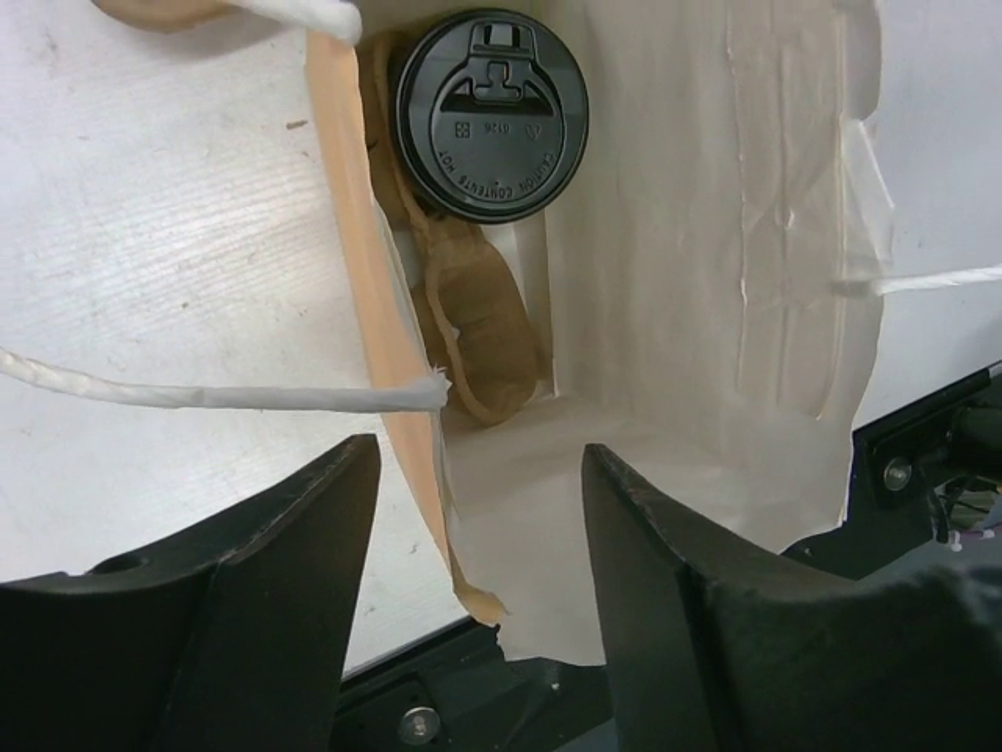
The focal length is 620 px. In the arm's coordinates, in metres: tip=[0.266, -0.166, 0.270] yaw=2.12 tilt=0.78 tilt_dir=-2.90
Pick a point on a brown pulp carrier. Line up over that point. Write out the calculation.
Brown pulp carrier: pixel (479, 321)
Going straight down, the gripper lands at: (377, 351)
Error right in the picture ≈ 0.057 m
Error up in the picture ≈ 0.021 m
Picture right, in the arm's axes = (cos(yaw), sin(yaw)) = (cos(2.12), sin(2.12)) = (-0.522, 0.853)
Picture up, in the arm's axes = (-sin(yaw), cos(yaw)) = (-0.853, -0.522)
Move = error right × picture right + error up × picture up = 0.057 × (-0.522, 0.853) + 0.021 × (-0.853, -0.522) = (-0.048, 0.038) m
New position = tip + move = (0.266, -0.166) + (-0.048, 0.038) = (0.218, -0.128) m
Distance to move = √((-0.048)² + 0.038²) = 0.061 m
Lined up before moving (within 0.02 m)? 0.061 ≥ 0.02, so no
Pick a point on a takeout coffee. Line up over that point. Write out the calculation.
Takeout coffee: pixel (490, 138)
Going straight down, the gripper lands at: (377, 351)
Error right in the picture ≈ 0.037 m
Error up in the picture ≈ 0.104 m
Picture right, in the arm's axes = (cos(yaw), sin(yaw)) = (cos(2.12), sin(2.12)) = (-0.522, 0.853)
Picture up, in the arm's axes = (-sin(yaw), cos(yaw)) = (-0.853, -0.522)
Move = error right × picture right + error up × picture up = 0.037 × (-0.522, 0.853) + 0.104 × (-0.853, -0.522) = (-0.108, -0.023) m
New position = tip + move = (0.266, -0.166) + (-0.108, -0.023) = (0.158, -0.189) m
Distance to move = √((-0.108)² + (-0.023)²) = 0.110 m
Lined up before moving (within 0.02 m)? 0.110 ≥ 0.02, so no
